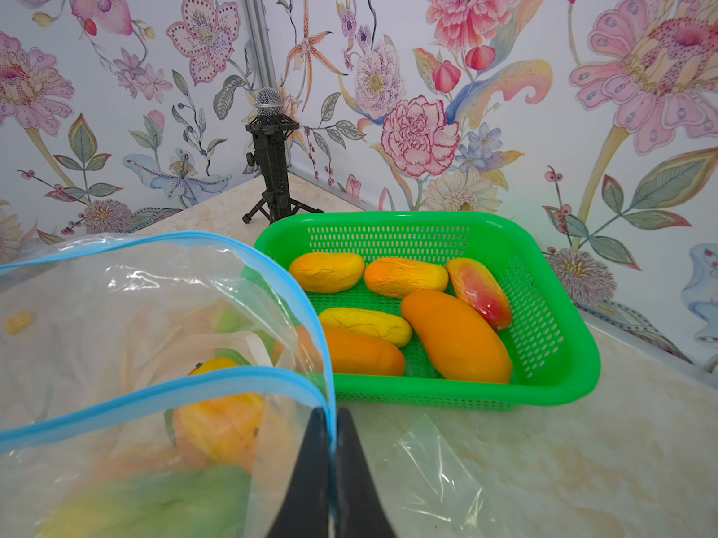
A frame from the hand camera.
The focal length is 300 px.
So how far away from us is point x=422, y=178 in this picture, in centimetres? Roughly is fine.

Around 55 cm

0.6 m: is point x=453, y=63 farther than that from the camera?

Nope

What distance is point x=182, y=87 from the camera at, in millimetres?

Around 623 mm

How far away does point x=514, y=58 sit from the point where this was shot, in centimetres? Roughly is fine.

Around 38 cm

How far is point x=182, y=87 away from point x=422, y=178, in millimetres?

Around 553 mm

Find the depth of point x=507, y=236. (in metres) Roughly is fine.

Around 0.42 m

